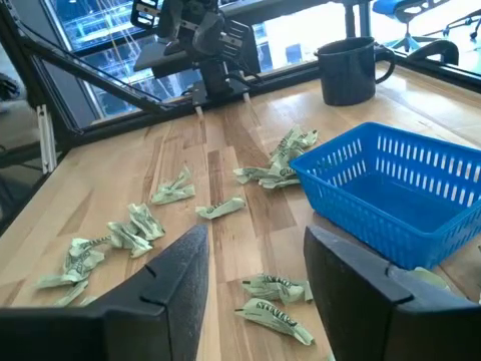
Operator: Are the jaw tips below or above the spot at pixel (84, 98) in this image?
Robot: Below
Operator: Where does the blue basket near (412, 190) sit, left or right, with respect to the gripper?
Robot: Right
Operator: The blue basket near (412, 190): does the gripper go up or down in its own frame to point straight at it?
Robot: Down
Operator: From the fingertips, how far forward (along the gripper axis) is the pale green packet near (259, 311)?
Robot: Approximately 10cm
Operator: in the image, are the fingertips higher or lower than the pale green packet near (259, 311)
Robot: Higher
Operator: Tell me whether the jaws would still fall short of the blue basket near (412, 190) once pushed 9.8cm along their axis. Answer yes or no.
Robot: Yes
